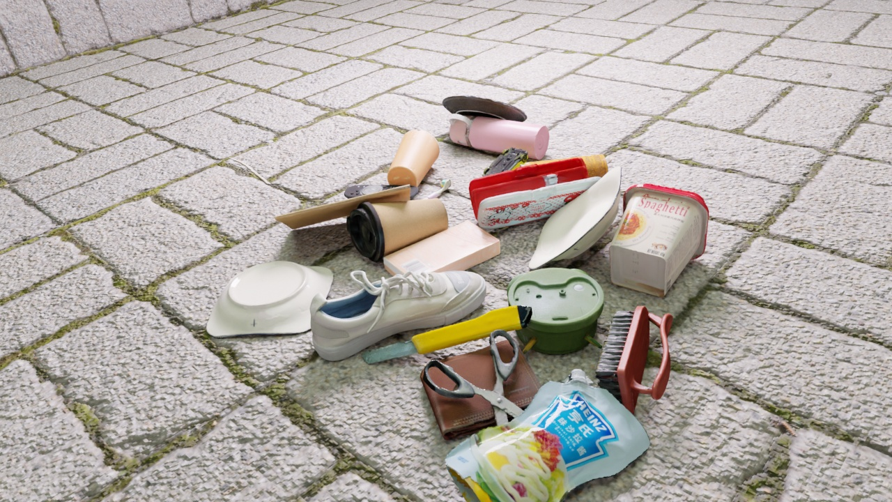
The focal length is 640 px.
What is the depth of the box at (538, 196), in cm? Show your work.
Edges: (471, 205), (607, 171)
Physical span across the view ≈ 22.3 cm
Span in pixels = √((607 − 471)² + (205 − 171)²) = 140 px
Depth = focal length × physical span / span in pixels = 640 × 22.3 / 140 = 101.9 cm
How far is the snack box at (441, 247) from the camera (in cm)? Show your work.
Edges: (391, 274), (487, 232)
Physical span across the view ≈ 15.7 cm
Span in pixels = √((487 − 391)² + (274 − 232)²) = 105 px
Depth = focal length × physical span / span in pixels = 640 × 15.7 / 105 = 95.7 cm
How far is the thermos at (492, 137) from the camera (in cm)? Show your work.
Edges: (449, 128), (548, 143)
Physical span across the view ≈ 19.6 cm
Span in pixels = √((548 − 449)² + (143 − 128)²) = 100 px
Depth = focal length × physical span / span in pixels = 640 × 19.6 / 100 = 125.4 cm
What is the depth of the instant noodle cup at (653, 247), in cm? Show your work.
Edges: (673, 188), (645, 293)
Physical span across the view ≈ 14.8 cm
Span in pixels = √((673 − 645)² + (293 − 188)²) = 109 px
Depth = focal length × physical span / span in pixels = 640 × 14.8 / 109 = 86.9 cm
